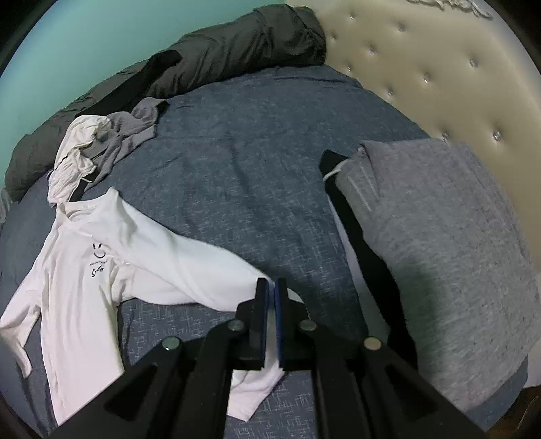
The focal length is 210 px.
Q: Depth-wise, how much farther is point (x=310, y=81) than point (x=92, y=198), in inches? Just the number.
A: 3.8
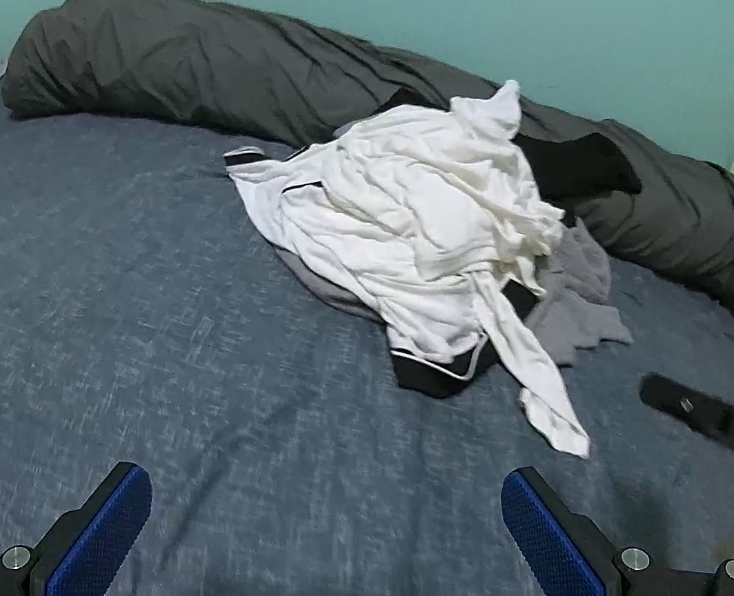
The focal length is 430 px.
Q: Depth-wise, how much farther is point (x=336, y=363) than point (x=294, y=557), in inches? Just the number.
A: 5.1
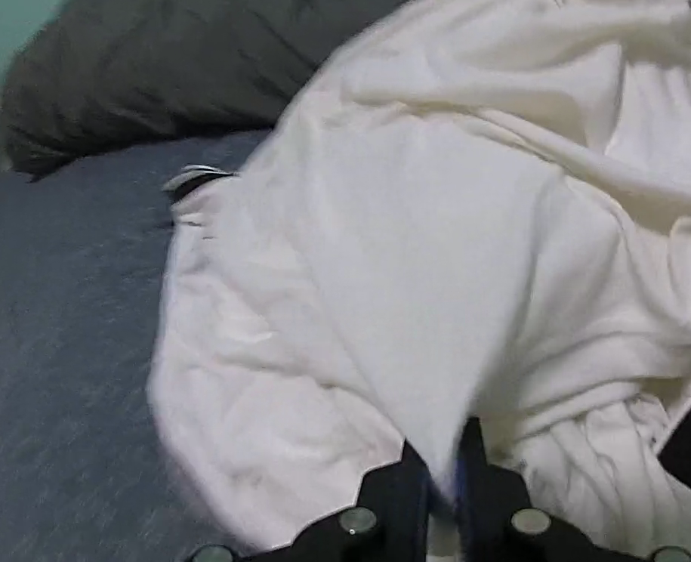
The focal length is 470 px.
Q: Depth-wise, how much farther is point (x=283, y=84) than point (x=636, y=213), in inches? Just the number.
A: 9.4
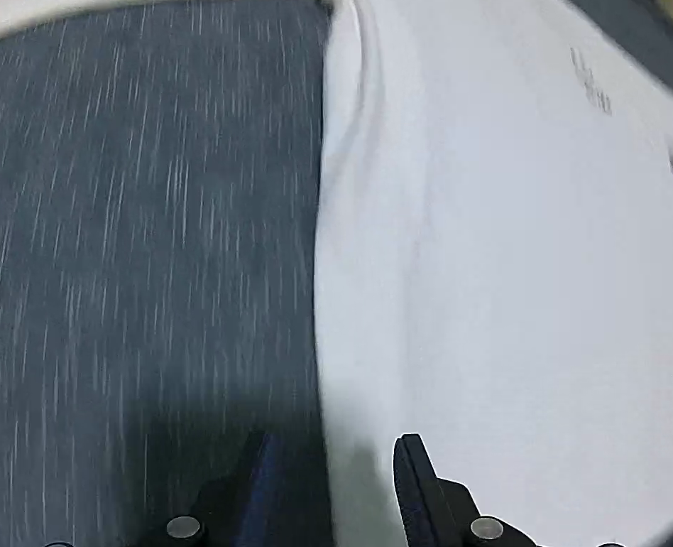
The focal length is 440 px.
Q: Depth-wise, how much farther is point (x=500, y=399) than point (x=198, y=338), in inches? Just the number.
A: 1.5
